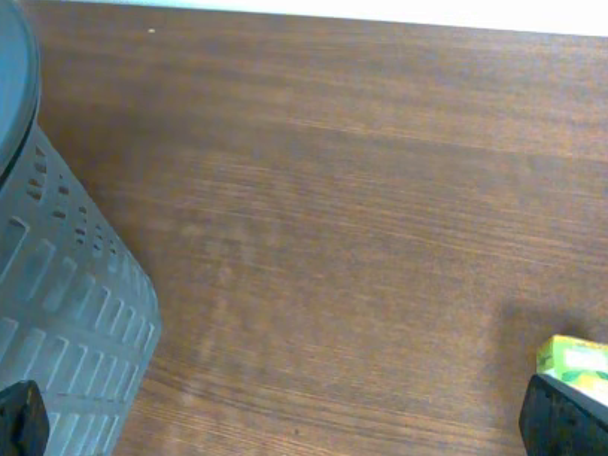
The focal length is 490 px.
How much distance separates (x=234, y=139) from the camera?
489mm

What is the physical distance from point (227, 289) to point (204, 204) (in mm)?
89

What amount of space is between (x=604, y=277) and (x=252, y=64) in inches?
15.48

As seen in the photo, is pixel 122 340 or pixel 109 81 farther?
pixel 109 81

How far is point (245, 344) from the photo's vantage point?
401mm

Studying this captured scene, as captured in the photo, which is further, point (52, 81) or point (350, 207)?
point (52, 81)

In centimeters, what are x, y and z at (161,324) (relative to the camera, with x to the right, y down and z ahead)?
(-12.2, 8.2, 40.8)

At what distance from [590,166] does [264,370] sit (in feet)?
1.109

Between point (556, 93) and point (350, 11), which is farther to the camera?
point (350, 11)

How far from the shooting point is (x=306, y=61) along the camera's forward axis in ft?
1.711

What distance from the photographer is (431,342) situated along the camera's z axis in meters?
0.388

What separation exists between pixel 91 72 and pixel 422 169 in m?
0.388

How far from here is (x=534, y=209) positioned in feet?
1.401

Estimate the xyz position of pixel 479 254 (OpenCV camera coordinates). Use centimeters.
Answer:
(14.8, 2.2, 41.5)

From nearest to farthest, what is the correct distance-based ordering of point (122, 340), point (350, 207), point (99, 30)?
point (122, 340) → point (350, 207) → point (99, 30)

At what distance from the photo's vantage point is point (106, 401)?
31.3 cm

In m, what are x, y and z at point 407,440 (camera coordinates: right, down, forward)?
(0.077, 0.158, 0.360)

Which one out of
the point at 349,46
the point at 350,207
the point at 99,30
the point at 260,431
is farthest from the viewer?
the point at 99,30

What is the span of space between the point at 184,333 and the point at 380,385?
16.9 centimetres

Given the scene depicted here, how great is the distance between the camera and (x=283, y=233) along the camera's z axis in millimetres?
440

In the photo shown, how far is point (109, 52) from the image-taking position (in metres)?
0.559

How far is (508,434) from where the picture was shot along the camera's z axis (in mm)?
355

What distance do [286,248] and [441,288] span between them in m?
0.137
